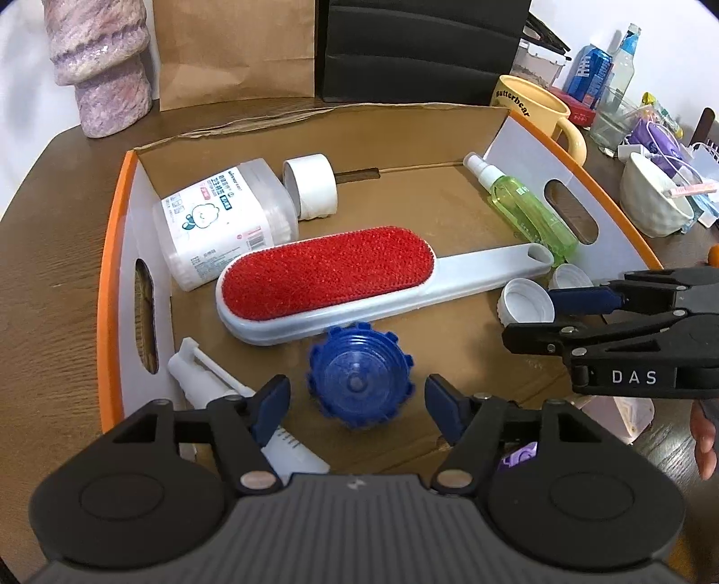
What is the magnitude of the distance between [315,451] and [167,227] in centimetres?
15.2

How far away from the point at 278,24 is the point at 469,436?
1.393 ft

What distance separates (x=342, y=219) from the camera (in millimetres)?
244

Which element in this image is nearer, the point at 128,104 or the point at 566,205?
the point at 566,205

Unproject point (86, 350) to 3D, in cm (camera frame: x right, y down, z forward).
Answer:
(-18.1, 3.3, 16.8)

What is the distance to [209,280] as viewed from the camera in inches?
7.69

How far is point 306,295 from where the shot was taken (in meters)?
0.174

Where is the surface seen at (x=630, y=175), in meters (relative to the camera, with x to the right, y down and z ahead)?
(0.333, -0.152, 0.287)

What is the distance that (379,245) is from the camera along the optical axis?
197mm

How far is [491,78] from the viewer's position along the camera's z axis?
1.169ft

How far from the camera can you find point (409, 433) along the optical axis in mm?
168

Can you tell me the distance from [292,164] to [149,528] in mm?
211

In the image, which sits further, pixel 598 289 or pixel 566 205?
pixel 566 205

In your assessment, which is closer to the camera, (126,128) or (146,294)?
(146,294)

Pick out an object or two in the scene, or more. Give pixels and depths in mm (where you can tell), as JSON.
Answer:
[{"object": "white bowl", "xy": [652, 198]}, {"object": "blue ridged cap", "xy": [358, 375], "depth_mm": 150}, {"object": "orange-rimmed cardboard box", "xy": [115, 234], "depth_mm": 133}, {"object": "red lint brush", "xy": [328, 274], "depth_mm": 182}, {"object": "tape roll", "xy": [310, 184], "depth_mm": 206}, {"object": "cotton-swab jar", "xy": [220, 225], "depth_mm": 175}]

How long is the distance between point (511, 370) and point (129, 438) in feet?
0.656

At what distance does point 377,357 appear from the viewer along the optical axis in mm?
152

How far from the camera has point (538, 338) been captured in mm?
160
